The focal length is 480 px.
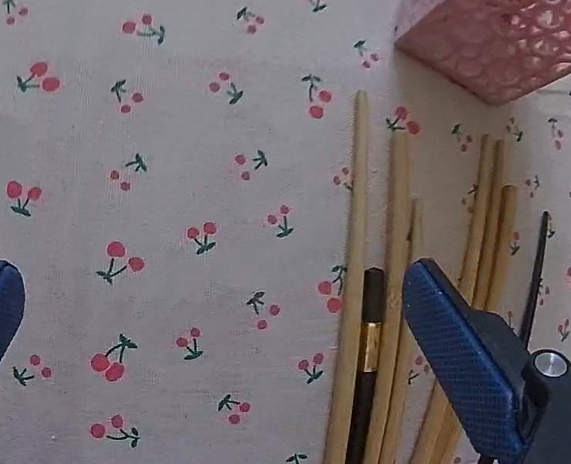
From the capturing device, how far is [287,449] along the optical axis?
17.7 centimetres

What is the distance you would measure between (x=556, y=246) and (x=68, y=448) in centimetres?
24.5

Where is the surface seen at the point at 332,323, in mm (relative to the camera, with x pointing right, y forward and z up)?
(19, 185, -36)

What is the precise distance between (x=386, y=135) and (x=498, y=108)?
0.074 metres

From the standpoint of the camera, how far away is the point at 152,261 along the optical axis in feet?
0.539

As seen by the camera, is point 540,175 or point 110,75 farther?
point 540,175

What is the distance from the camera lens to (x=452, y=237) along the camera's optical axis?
206 mm

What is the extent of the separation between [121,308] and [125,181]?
4.5cm

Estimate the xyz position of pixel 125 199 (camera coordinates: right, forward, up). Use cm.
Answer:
(-5.6, 16.2, 1.0)

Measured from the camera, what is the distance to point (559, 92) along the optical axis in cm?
24.1

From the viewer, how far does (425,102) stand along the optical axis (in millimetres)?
206

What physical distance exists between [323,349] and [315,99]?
3.91 inches

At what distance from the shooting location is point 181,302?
0.167 m

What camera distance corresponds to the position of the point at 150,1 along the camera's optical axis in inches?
6.61

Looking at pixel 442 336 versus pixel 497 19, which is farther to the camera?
pixel 497 19

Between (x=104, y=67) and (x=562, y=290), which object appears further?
(x=562, y=290)

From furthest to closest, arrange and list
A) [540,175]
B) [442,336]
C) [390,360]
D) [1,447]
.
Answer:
[540,175], [390,360], [1,447], [442,336]

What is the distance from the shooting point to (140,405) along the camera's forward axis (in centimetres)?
16.0

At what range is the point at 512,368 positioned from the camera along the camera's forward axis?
0.080 metres

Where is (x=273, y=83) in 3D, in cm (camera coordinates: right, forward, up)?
(-0.4, 18.3, 5.8)

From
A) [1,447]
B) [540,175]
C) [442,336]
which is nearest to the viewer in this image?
[442,336]

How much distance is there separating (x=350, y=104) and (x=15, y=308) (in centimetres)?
14.9

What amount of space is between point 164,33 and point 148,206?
6.8 cm
